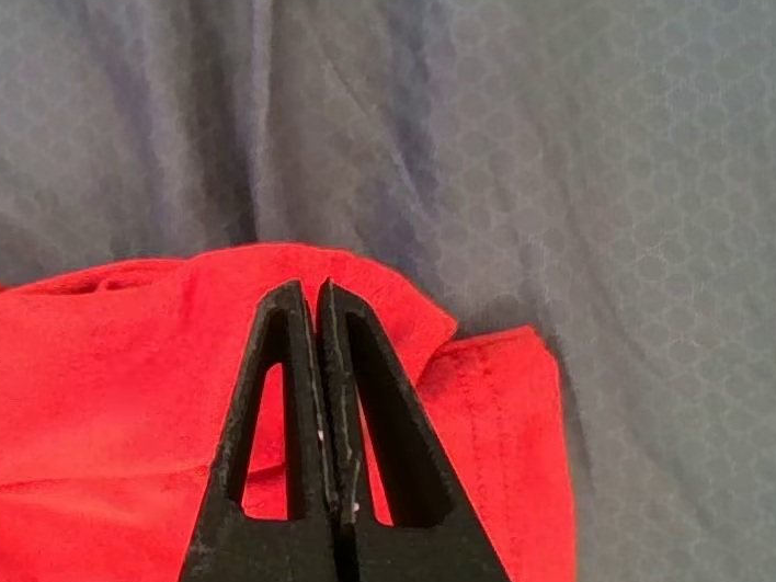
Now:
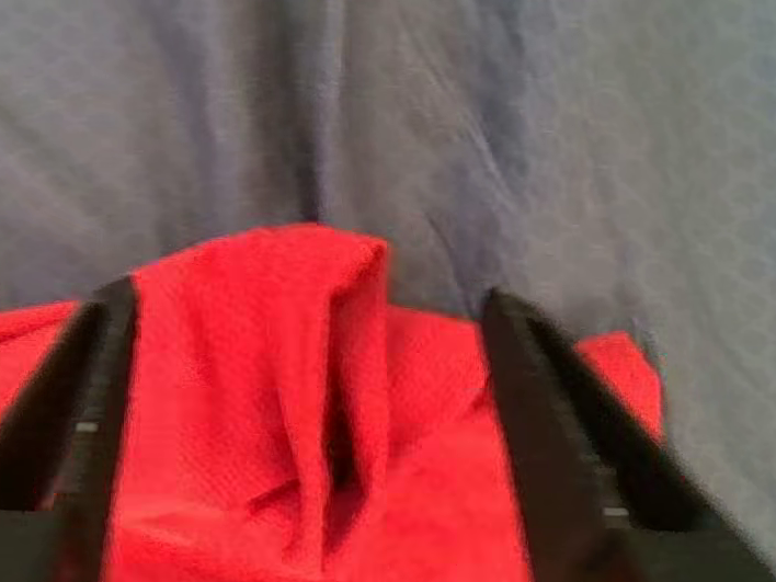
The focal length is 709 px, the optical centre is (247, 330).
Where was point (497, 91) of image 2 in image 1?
[411, 113]
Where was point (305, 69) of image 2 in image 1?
[238, 98]
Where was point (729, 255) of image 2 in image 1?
[629, 256]
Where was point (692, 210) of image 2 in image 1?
[593, 216]
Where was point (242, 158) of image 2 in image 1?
[183, 180]
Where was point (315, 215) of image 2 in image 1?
[251, 228]
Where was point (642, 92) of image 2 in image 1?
[543, 110]
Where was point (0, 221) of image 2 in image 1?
out of view
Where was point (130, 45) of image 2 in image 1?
[84, 81]
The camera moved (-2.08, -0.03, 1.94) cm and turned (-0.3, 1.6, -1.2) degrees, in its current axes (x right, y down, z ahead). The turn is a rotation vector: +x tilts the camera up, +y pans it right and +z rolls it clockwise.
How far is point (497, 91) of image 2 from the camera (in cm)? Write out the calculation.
In image 1: (411, 113)
Lens distortion: small
Corrected for the turn = (411, 113) rotated by (0.3, -1.6, 1.2) degrees = (395, 114)
Shift in x = 395 - 497 = -102 px
Pixels from centre = 395 - 247 = 148 px
Depth = (focal length · move right - pixels from centre · move ahead) / shift = (709 · (-2.08) - 148 · 1.94) / (-102) = (-1474.72 - 287.12) / (-102) = -1761.84 / (-102) = 17.3 cm
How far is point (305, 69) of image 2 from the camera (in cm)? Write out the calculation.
In image 1: (238, 98)
Lens distortion: small
Corrected for the turn = (238, 98) rotated by (0.3, -1.6, 1.2) degrees = (223, 93)
Shift in x = 223 - 305 = -82 px
Pixels from centre = 223 - 247 = -24 px
Depth = (focal length · move right - pixels from centre · move ahead) / shift = (709 · (-2.08) - (-24) · 1.94) / (-82) = (-1474.72 - (-46.56)) / (-82) = -1428.16 / (-82) = 17.4 cm
